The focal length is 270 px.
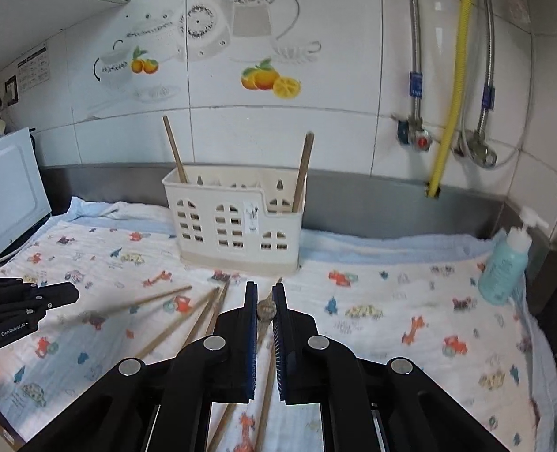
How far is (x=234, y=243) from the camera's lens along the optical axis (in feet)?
1.252

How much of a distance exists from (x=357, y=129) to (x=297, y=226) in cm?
20.6

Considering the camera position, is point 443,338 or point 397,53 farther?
point 397,53

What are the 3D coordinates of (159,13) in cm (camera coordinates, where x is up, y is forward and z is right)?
(38.9, 34.5, -21.0)

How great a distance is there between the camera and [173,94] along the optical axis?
0.431 m

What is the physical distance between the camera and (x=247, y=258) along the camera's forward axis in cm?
39.3

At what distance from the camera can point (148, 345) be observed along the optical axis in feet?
0.923

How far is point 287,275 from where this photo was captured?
0.405 metres

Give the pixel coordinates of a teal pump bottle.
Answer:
(504, 266)

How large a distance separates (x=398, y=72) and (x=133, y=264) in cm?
54.4

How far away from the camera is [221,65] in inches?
15.64

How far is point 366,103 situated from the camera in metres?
0.401

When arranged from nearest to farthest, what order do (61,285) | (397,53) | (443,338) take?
(61,285), (443,338), (397,53)

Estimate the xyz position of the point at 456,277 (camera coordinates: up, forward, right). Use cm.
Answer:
(-8.9, 39.4, 31.2)

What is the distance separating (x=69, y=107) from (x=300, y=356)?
70.6 centimetres

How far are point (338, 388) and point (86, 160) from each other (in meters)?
0.705

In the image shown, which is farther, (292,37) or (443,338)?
(292,37)

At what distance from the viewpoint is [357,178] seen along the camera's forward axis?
17.70 inches
